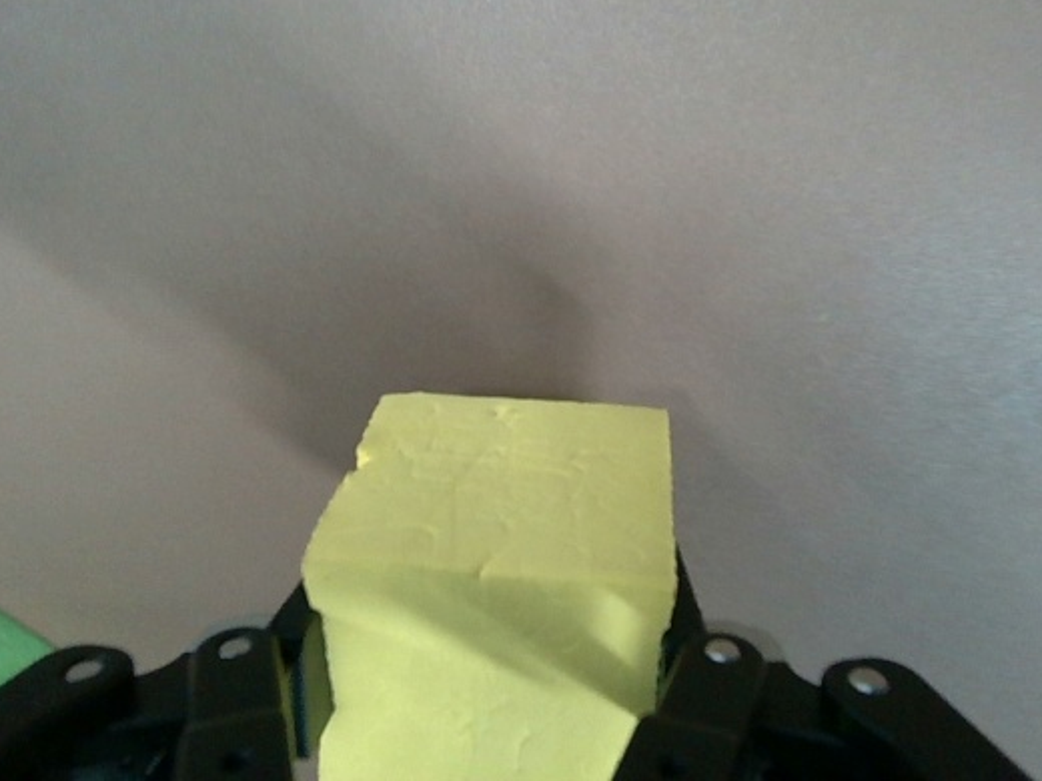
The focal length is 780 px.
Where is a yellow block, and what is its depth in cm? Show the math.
Pixel: (489, 561)
Endpoints: (307, 587), (674, 587)
Size in the image = 674 − 307 = 367 px
True size ≈ 5.8 cm
Depth = focal length × true size ÷ size in the image = 780 × 5.8 ÷ 367 = 12.3 cm
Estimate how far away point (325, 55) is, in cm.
19.4
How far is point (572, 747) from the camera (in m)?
0.13
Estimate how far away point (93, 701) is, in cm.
10.1
